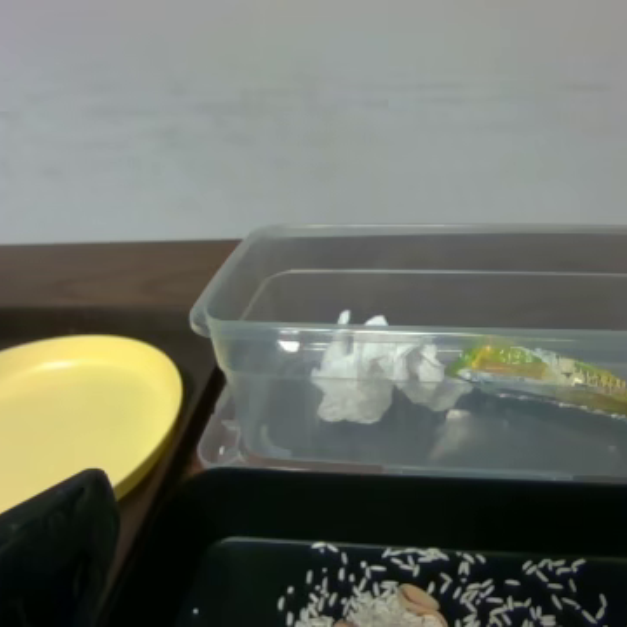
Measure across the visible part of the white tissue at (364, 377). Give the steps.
Real size ≈ 6.7 cm
Endpoints: (312, 377), (443, 377)
Size in pixels = 443 − 312 = 131 px
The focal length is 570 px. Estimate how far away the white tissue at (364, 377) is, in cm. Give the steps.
Depth = focal length × real size ÷ size in pixels = 570 × 6.7 ÷ 131 = 29.2 cm
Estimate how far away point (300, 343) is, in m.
0.280
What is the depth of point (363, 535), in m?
0.279
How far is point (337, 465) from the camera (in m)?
0.323
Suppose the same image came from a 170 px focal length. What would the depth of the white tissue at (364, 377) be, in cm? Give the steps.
Depth = focal length × real size ÷ size in pixels = 170 × 6.7 ÷ 131 = 8.7 cm
